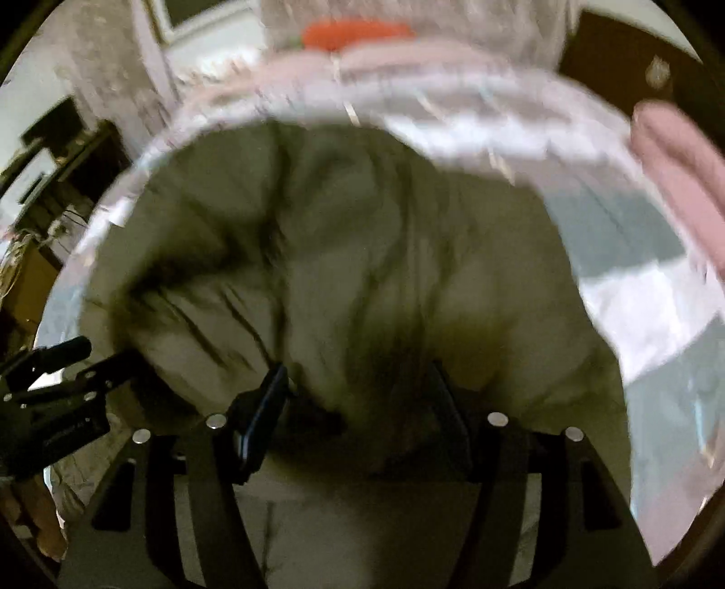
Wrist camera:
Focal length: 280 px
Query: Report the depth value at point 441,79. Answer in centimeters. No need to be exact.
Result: 66
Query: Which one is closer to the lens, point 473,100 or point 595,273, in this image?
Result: point 595,273
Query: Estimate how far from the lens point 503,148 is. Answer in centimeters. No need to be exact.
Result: 40
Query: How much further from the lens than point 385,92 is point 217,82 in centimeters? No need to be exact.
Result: 12
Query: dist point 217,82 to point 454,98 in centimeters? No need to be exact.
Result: 85
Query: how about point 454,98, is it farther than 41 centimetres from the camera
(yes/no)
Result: yes
